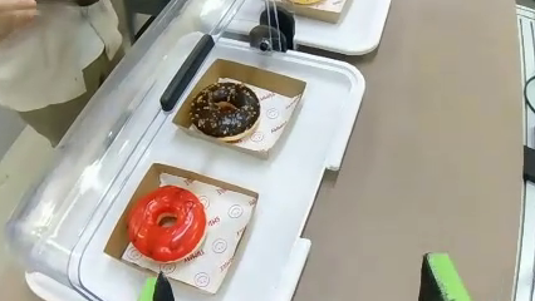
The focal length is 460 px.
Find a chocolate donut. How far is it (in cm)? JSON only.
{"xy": [225, 110], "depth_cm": 59.5}
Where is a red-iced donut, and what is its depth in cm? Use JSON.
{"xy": [166, 223], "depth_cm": 52.3}
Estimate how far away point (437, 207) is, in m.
0.526
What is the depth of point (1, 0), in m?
0.475
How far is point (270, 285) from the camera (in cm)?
48.0
